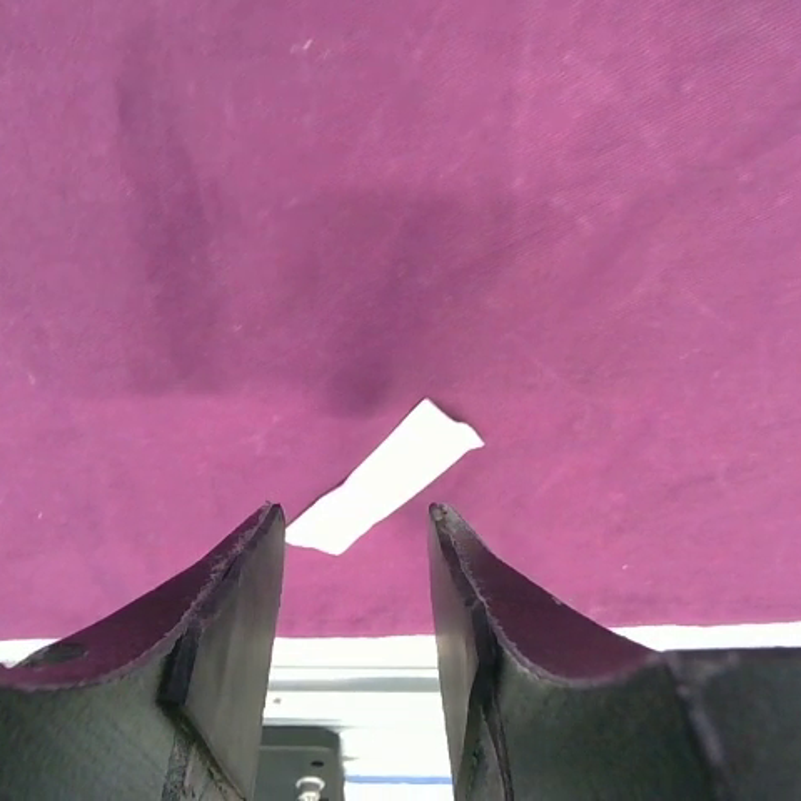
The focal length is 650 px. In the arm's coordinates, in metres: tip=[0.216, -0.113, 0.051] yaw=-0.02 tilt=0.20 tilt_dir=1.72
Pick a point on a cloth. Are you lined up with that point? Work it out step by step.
Cloth: at (176, 246)
Spot straight below the gripper: (366, 411)
Error right in the image: about -0.043 m
Error up in the image: about 0.048 m
Image right, in the arm's axes = (cos(yaw), sin(yaw)) = (cos(-0.02), sin(-0.02)) = (1.000, -0.020)
Image up, in the arm's axes = (-sin(yaw), cos(yaw)) = (0.020, 1.000)
Move = error right * image right + error up * image up = -0.043 * (1.000, -0.020) + 0.048 * (0.020, 1.000) = (-0.042, 0.049) m
Goal = tip + move = (0.216, -0.113) + (-0.042, 0.049) = (0.174, -0.064) m
Distance to move = sqrt((-0.042)^2 + 0.049^2) = 0.065 m
Lined up (within 0.02 m)? 0.065 >= 0.02, so no
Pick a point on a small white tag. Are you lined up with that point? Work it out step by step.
Small white tag: at (424, 446)
Spot straight below the gripper: (366, 411)
Error right in the image: about 0.016 m
Error up in the image: about -0.012 m
Image right, in the arm's axes = (cos(yaw), sin(yaw)) = (cos(-0.02), sin(-0.02)) = (1.000, -0.020)
Image up, in the arm's axes = (-sin(yaw), cos(yaw)) = (0.020, 1.000)
Move = error right * image right + error up * image up = 0.016 * (1.000, -0.020) + (-0.012) * (0.020, 1.000) = (0.016, -0.012) m
Goal = tip + move = (0.216, -0.113) + (0.016, -0.012) = (0.232, -0.125) m
Distance to move = sqrt(0.016^2 + (-0.012)^2) = 0.02000 m
Lined up (within 0.02 m)? 0.02000 >= 0.02, so no
